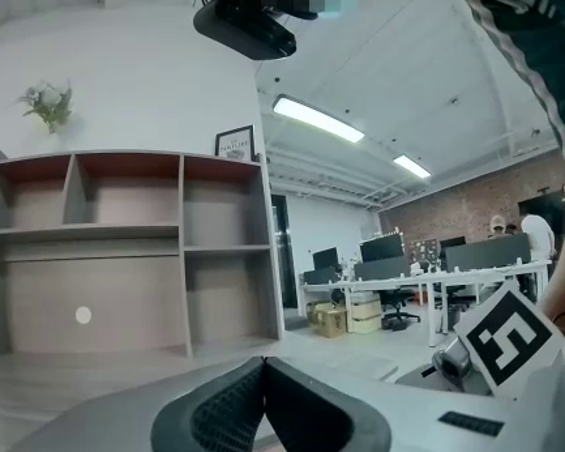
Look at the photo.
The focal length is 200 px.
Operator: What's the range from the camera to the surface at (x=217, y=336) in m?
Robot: 0.54 m.
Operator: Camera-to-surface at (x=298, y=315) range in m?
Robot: 3.82 m.
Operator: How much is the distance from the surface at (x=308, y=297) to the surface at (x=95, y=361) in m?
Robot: 3.85 m.
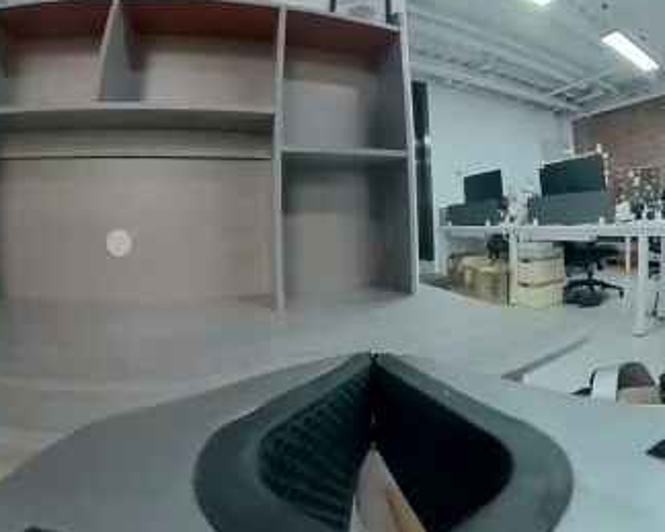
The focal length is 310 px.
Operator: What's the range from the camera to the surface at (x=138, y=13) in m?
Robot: 0.43 m.
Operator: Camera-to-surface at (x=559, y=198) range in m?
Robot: 2.14 m.
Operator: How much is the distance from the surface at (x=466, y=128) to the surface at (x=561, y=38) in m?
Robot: 1.71 m.
